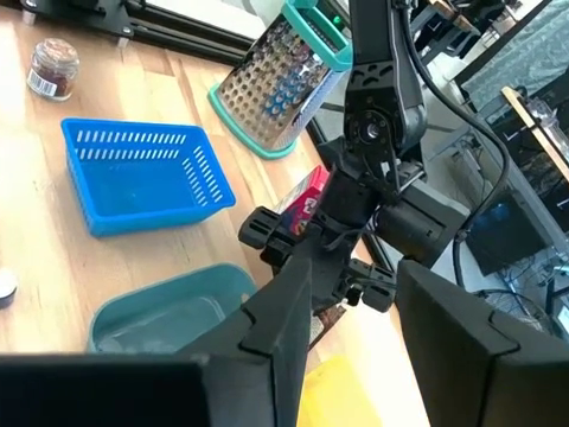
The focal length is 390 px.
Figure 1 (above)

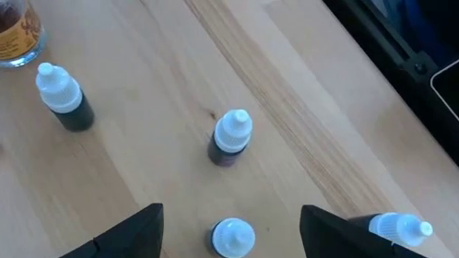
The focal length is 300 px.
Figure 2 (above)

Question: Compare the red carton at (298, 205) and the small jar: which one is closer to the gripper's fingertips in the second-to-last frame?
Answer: The red carton.

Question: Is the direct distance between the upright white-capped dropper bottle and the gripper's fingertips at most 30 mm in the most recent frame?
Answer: Yes.

